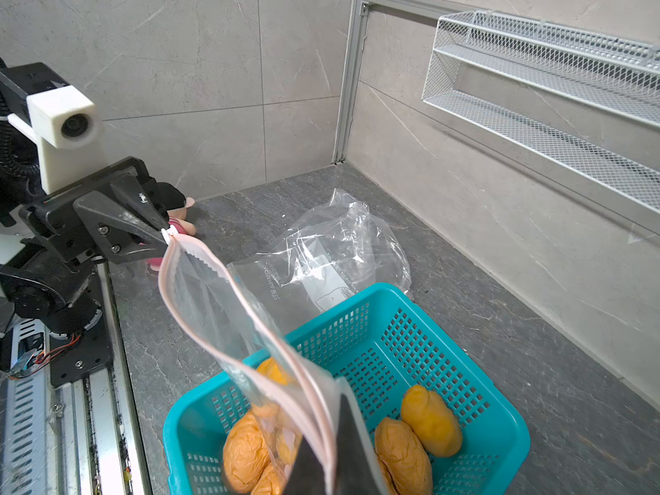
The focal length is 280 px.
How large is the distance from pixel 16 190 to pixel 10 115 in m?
0.119

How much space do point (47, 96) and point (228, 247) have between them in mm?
442

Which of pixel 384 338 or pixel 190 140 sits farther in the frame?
pixel 190 140

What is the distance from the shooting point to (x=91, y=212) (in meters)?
0.231

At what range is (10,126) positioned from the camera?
222 millimetres

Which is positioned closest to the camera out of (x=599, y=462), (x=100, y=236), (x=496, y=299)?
(x=100, y=236)

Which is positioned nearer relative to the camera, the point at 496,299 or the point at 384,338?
the point at 384,338

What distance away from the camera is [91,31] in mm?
508

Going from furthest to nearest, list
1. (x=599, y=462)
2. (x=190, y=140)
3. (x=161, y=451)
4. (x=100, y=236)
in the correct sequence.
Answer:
(x=190, y=140), (x=599, y=462), (x=161, y=451), (x=100, y=236)

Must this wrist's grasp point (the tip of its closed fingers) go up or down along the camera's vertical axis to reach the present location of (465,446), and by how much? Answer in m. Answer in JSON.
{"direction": "down", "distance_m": 0.202}

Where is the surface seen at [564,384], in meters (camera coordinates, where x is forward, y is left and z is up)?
(0.473, -0.410, -0.223)

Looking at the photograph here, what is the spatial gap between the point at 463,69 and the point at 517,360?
55.7cm

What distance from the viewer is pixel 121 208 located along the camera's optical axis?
0.785 ft

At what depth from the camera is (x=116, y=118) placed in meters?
0.597

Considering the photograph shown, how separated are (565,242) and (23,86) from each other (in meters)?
0.744

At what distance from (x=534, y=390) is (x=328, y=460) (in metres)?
0.558

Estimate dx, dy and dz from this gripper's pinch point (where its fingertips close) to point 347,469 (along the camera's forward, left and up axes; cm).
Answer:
(-3.3, -0.1, 0.4)

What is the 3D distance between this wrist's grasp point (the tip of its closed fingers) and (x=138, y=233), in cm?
22.5

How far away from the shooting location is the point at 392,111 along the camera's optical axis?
772mm

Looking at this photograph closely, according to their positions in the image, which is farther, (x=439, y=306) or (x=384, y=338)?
(x=439, y=306)

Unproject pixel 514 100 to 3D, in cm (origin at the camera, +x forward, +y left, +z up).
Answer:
(53.0, -35.9, 26.5)

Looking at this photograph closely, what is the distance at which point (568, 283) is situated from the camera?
0.541 m

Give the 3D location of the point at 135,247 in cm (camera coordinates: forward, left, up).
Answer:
(26.1, 17.9, 0.0)

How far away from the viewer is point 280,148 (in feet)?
2.818

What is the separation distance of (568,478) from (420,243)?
1.488 feet

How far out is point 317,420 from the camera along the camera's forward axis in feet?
0.254

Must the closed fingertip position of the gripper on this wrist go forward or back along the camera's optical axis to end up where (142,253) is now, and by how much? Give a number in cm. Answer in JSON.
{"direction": "forward", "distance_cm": 16.4}
